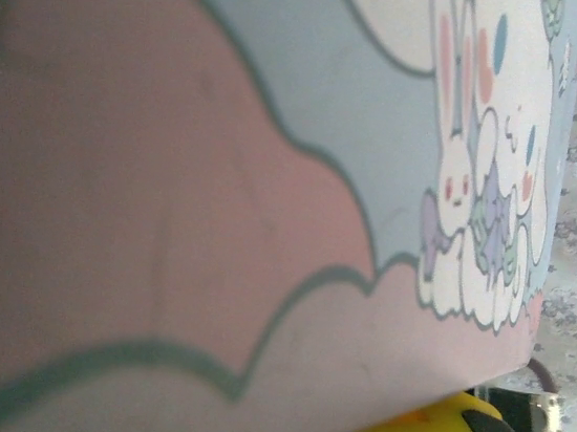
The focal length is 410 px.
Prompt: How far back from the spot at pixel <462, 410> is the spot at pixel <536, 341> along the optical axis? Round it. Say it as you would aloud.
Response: Fifty-three centimetres.

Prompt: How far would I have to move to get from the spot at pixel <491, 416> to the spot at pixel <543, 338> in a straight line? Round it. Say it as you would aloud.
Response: Sixty-four centimetres.

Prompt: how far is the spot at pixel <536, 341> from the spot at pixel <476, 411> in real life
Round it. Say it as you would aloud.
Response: Sixty-four centimetres.

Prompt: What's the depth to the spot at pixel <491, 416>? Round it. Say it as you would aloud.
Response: Six centimetres.

